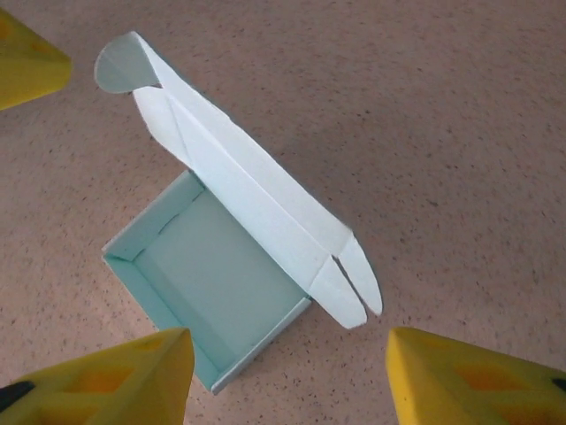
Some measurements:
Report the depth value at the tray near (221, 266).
around 31.7 centimetres
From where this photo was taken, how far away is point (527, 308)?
around 28.0 centimetres
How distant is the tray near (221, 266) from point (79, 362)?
around 24.7 centimetres
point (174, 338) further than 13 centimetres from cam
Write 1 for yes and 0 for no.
0
